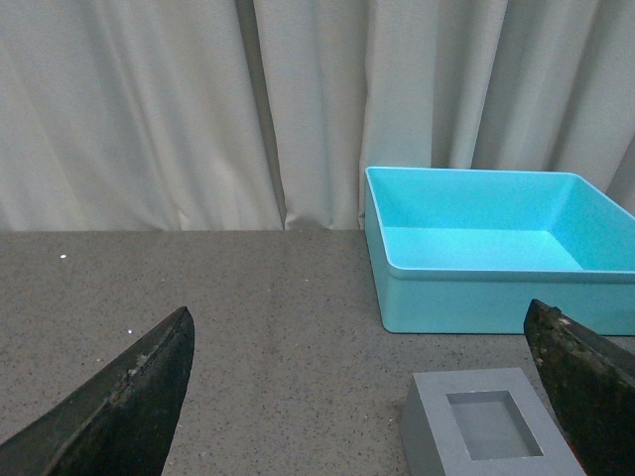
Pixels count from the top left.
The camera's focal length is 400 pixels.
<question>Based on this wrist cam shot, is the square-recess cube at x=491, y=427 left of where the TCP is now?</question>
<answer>No</answer>
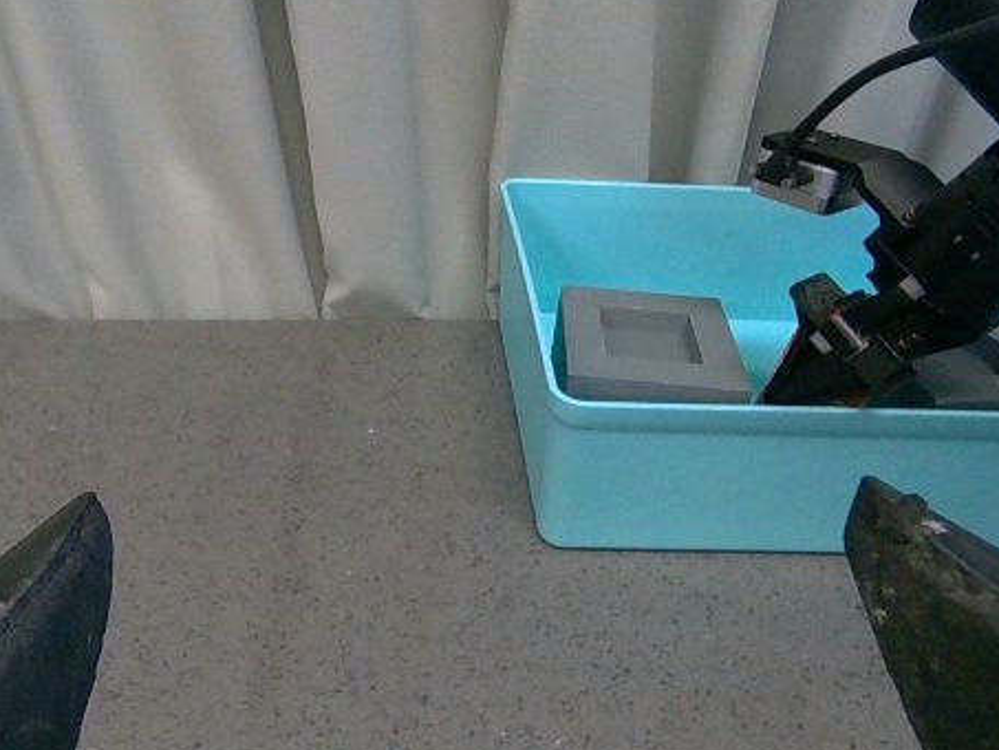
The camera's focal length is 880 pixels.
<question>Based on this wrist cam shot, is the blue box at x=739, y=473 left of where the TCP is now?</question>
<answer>No</answer>
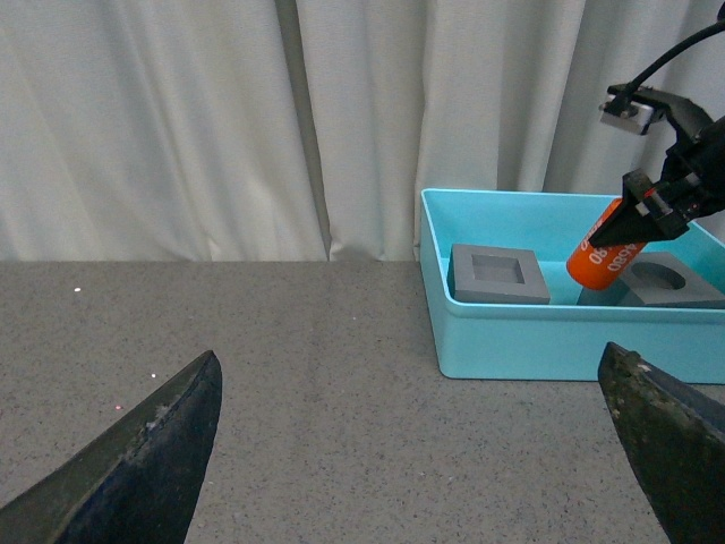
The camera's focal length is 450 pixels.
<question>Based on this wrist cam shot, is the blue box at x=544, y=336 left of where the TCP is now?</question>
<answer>No</answer>
